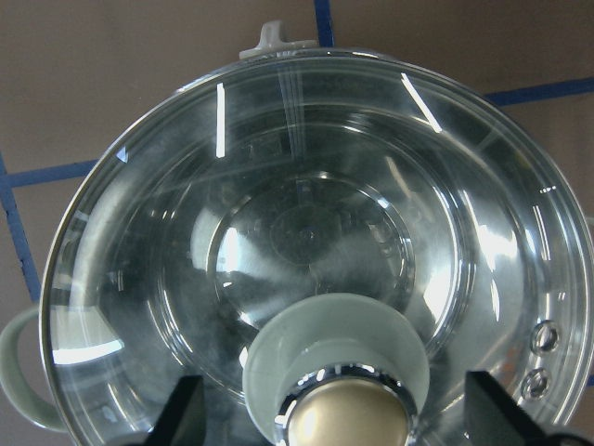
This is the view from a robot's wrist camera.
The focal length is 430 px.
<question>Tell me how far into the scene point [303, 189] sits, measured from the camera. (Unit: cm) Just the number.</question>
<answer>26.9</answer>
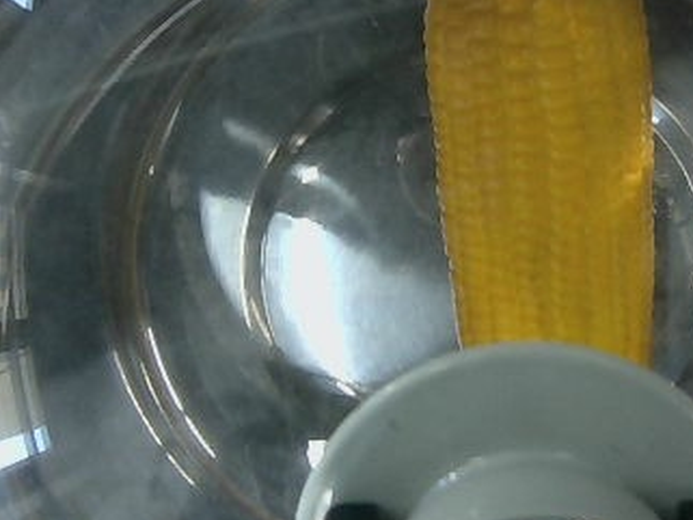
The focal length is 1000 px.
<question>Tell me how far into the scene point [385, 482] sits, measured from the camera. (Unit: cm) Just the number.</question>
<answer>15.1</answer>
